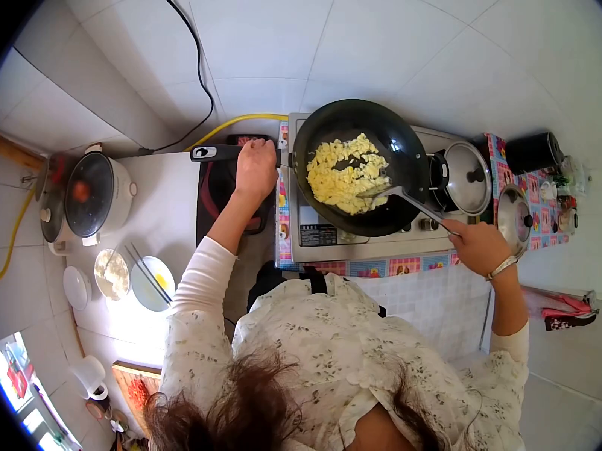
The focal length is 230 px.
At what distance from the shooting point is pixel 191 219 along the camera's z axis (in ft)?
1.959

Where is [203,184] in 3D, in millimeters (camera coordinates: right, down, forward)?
(-409, -170, 907)

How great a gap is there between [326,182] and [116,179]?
0.553 m

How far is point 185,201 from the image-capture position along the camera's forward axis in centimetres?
58.8

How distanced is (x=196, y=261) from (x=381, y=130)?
48.1 cm

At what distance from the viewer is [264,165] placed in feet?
1.273

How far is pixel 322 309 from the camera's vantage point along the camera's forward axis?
0.294 meters

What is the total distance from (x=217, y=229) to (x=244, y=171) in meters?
0.107

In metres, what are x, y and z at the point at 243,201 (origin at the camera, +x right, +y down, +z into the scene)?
(-0.095, -0.039, 0.377)

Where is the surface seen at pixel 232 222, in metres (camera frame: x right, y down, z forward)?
(-0.112, -0.004, 0.370)

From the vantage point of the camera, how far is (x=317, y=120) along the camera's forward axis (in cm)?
45.8

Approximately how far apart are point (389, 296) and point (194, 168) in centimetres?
137.8

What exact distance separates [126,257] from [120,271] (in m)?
0.045

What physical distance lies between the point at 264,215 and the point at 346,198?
43.7cm

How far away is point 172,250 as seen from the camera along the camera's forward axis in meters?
0.597

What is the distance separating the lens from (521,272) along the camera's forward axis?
1.165m

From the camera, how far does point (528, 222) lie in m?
0.552

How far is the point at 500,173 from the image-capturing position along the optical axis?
2.081ft
